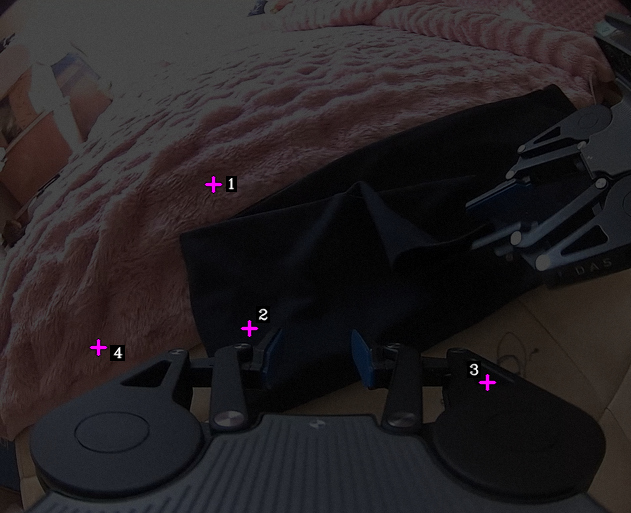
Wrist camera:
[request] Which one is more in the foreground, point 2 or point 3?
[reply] point 3
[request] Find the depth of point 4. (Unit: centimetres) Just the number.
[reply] 21.9
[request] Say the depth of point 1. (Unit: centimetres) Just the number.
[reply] 28.0
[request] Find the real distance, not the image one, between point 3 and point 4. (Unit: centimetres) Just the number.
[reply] 30.4
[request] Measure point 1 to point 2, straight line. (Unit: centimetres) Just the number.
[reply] 16.2
